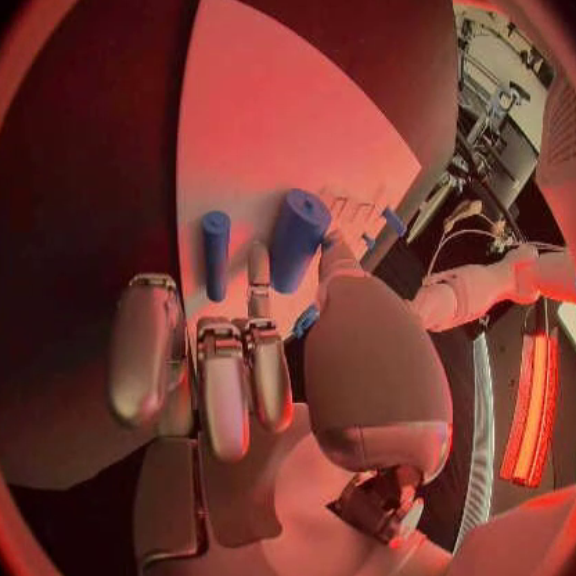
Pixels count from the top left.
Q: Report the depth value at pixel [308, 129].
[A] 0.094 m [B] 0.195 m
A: [A]
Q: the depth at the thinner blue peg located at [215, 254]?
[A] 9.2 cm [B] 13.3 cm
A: [A]
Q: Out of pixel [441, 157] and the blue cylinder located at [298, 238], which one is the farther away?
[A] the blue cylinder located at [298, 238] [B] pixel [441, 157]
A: [B]
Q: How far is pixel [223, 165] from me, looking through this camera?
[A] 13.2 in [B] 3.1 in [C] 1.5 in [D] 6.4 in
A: [B]
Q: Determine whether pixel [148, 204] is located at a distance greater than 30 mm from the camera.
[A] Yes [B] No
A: [A]
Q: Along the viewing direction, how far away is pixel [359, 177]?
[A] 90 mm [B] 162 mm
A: [B]
